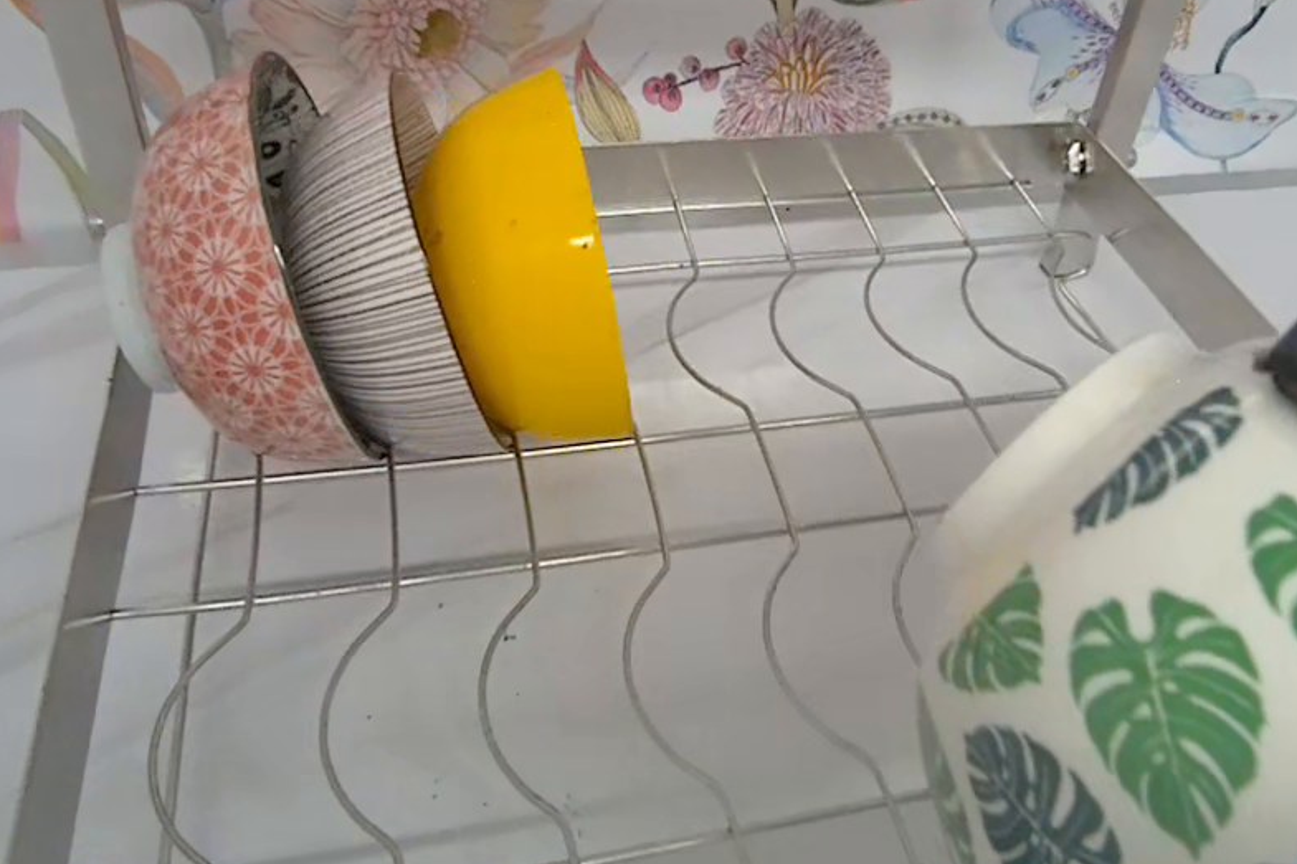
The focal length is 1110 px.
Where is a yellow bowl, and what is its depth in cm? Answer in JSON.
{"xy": [509, 232], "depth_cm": 29.7}
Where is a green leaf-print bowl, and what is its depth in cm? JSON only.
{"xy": [1236, 638], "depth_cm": 12.2}
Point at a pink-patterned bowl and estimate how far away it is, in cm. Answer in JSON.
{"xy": [222, 156], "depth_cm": 28.1}
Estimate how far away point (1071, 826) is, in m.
0.128
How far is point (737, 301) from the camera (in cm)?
45.6
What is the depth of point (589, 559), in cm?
35.4
